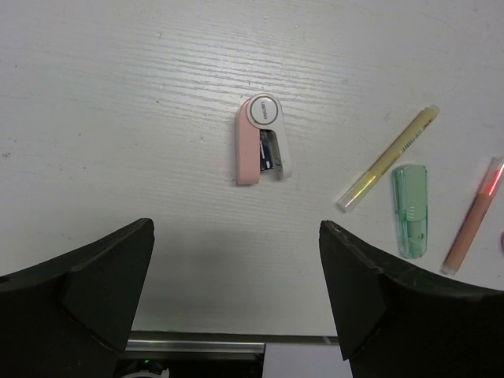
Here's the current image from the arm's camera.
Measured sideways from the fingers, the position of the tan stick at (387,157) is 4.9 inches to the right.
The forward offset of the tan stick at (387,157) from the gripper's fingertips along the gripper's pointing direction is 4.2 inches.
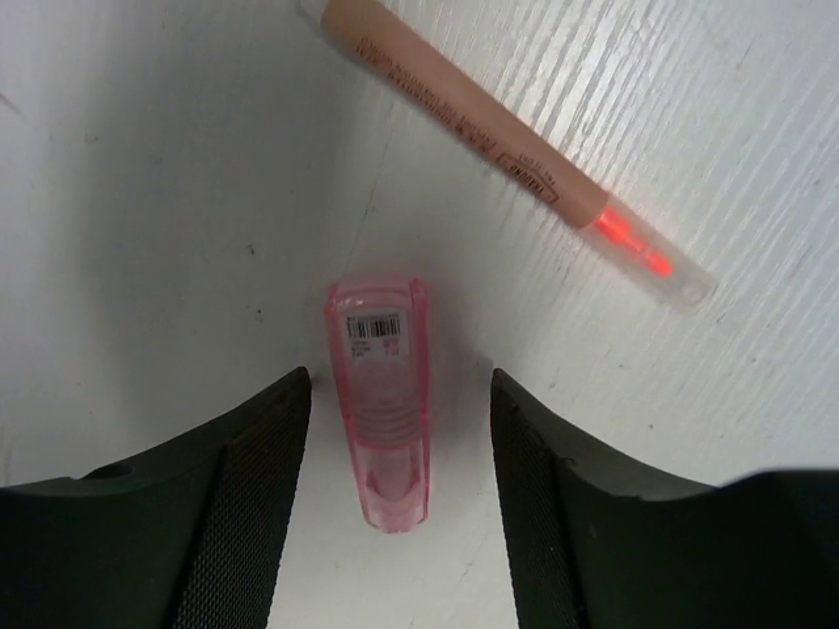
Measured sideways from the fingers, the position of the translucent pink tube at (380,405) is 0.2 inches to the left.
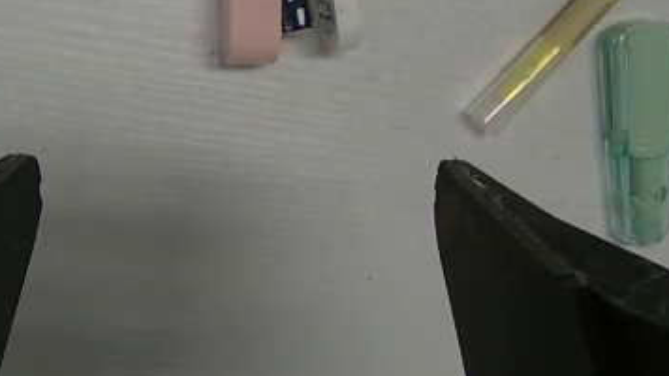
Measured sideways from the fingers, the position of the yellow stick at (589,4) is 4.7 inches to the right.
